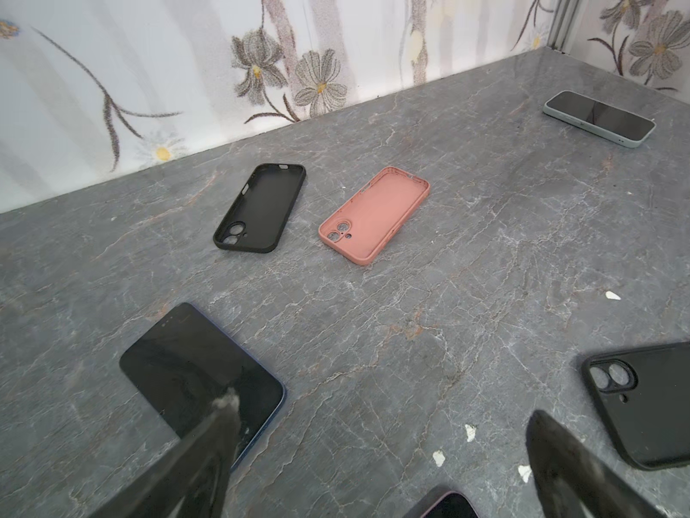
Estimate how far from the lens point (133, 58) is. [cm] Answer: ~43.6 centimeters.
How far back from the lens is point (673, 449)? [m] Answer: ~0.177 meters.
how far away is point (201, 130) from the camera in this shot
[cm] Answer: ~51.9 centimeters.
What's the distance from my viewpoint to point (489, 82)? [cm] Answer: ~52.6 centimeters.
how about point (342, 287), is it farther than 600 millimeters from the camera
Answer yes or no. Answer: No.
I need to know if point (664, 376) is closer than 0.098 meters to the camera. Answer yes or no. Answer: No.
